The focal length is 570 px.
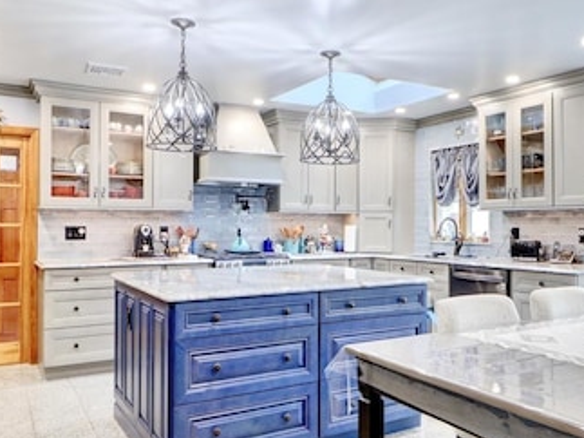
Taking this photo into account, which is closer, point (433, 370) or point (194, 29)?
point (433, 370)

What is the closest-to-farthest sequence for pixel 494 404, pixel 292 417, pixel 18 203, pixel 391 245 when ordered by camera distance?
pixel 494 404 → pixel 292 417 → pixel 18 203 → pixel 391 245

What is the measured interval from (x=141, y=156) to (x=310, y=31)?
2.41 metres

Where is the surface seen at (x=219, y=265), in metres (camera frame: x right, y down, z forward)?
(-0.65, 0.42, 5.14)

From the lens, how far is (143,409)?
9.93 feet

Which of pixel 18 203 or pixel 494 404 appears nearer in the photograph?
pixel 494 404

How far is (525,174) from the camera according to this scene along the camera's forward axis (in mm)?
4962

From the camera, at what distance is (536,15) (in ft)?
11.0

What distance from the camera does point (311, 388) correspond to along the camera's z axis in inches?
118

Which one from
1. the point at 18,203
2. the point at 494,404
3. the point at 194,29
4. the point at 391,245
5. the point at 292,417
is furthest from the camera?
the point at 391,245

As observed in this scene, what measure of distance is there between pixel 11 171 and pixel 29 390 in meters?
2.04

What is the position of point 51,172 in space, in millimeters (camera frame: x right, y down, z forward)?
(-2102, -401, 5023)

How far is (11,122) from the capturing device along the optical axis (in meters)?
5.12

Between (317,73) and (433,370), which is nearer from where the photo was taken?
(433,370)

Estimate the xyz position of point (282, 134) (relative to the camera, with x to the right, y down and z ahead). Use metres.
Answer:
(-0.09, -0.90, 6.06)

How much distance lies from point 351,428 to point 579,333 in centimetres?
139

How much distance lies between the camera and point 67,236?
5288 mm

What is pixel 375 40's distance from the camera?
3.81 metres

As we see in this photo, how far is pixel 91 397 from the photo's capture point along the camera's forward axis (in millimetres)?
4091

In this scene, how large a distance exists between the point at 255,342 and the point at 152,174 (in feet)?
9.76

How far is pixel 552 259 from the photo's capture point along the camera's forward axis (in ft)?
16.3

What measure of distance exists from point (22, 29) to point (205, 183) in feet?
8.13

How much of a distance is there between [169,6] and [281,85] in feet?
6.33
